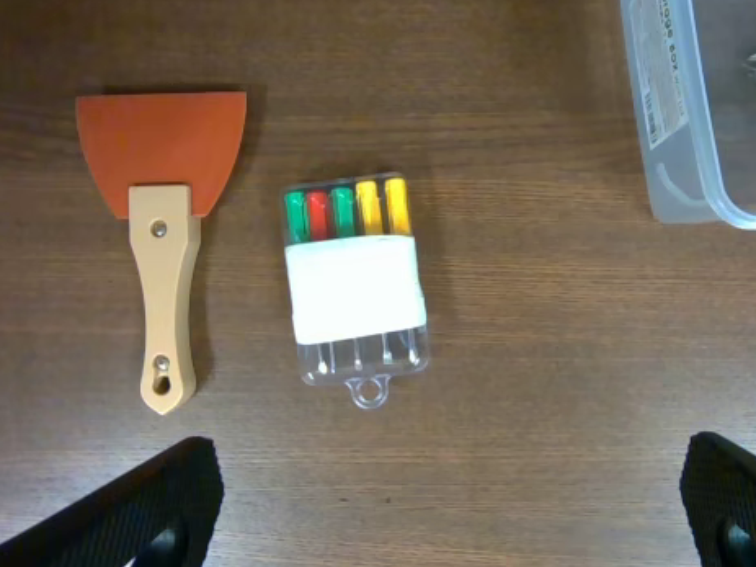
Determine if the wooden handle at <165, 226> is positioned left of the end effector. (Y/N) Y.
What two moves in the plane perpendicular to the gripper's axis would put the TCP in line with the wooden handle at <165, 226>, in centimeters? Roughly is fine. 16 left, 3 down
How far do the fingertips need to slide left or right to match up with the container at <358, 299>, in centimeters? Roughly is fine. 5 left
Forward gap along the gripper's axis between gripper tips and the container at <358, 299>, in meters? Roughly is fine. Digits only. 0.18
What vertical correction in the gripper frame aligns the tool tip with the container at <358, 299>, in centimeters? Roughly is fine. 6 down
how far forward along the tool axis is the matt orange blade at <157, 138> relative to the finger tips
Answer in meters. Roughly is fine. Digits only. 0.23
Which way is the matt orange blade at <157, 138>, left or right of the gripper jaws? left
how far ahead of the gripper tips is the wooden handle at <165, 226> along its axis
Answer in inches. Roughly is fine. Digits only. 8
